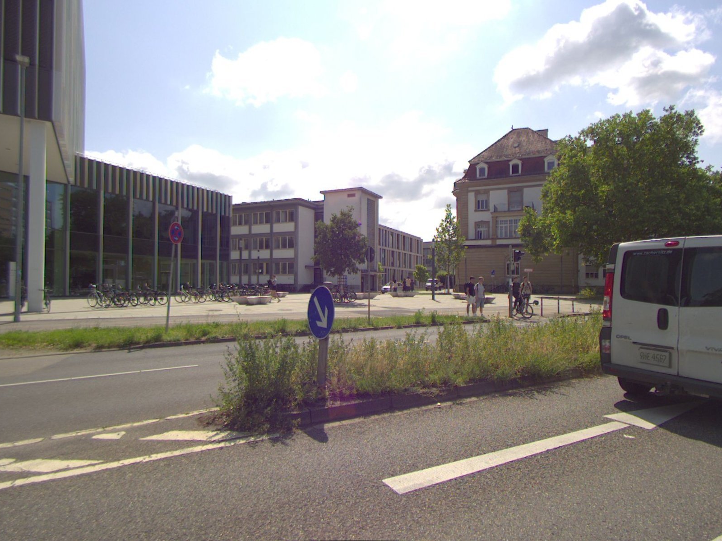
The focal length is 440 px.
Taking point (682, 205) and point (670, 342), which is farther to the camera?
point (682, 205)

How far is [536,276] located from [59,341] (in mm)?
53691

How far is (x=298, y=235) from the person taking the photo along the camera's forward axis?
5642cm

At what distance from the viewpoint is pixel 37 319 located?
47.9 ft

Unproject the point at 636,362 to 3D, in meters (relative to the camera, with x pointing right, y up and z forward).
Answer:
(3.03, -0.97, 4.91)

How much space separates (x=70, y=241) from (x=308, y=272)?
2995cm

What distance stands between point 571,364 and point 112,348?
942 centimetres

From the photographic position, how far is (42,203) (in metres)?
19.8

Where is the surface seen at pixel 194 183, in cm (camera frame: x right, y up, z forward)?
(-1598, 799, 4244)

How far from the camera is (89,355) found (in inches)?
355

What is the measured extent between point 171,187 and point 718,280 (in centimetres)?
4101

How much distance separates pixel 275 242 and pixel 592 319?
180 ft

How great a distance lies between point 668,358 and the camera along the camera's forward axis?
4632 mm

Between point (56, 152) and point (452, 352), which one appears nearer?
point (452, 352)

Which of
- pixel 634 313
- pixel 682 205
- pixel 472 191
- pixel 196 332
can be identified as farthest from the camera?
pixel 472 191

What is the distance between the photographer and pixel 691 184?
126ft

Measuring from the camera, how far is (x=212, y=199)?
44.7 meters

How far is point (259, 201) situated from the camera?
5744cm

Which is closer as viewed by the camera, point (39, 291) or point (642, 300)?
point (642, 300)

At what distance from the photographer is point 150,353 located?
9176 millimetres

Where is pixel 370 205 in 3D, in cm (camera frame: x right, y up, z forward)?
(130, 855, 6110)

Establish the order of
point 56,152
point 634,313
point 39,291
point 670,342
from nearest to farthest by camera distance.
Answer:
point 670,342
point 634,313
point 39,291
point 56,152

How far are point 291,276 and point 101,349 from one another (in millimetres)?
46035
